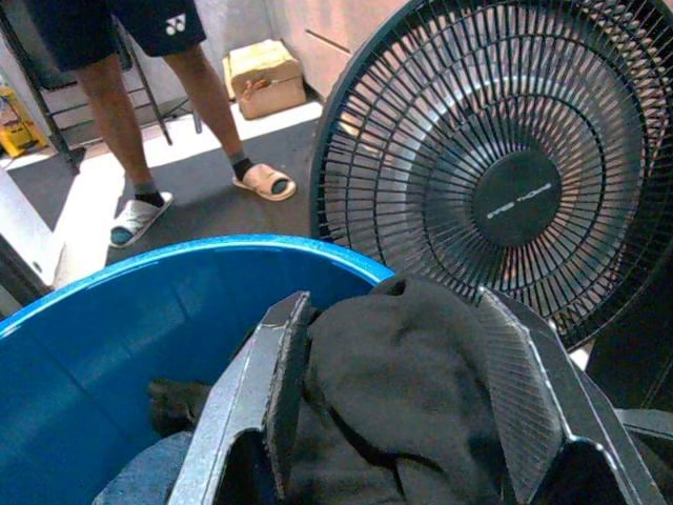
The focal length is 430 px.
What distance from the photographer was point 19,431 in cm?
27.5

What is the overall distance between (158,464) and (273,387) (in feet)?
0.931

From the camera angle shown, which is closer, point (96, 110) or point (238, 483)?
point (238, 483)

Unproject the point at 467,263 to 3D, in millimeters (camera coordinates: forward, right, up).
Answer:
(370, 111, -10)

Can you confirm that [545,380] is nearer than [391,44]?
Yes

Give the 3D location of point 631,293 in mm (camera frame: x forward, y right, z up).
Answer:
(400, 274, -39)

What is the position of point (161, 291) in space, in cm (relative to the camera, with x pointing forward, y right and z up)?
(30.8, -12.7, -2.9)

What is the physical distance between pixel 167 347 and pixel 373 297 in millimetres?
197

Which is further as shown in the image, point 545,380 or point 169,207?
point 169,207

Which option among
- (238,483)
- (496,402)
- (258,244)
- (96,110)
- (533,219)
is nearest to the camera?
(238,483)

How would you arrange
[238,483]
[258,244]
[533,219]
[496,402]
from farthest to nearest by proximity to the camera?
1. [533,219]
2. [258,244]
3. [496,402]
4. [238,483]

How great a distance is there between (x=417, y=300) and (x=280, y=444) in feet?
0.401

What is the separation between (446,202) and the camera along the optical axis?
0.348 metres

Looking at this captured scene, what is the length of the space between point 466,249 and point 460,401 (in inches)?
8.77

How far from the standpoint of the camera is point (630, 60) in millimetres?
329

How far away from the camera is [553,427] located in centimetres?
6.9

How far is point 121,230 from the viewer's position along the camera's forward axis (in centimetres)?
122.9

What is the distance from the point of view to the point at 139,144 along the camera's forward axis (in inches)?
47.85

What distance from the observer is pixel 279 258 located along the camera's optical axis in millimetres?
288

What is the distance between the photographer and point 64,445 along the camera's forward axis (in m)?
0.298

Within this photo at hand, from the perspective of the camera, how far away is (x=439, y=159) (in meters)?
0.334

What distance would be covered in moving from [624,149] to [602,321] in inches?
6.30

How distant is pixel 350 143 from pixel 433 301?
0.553ft
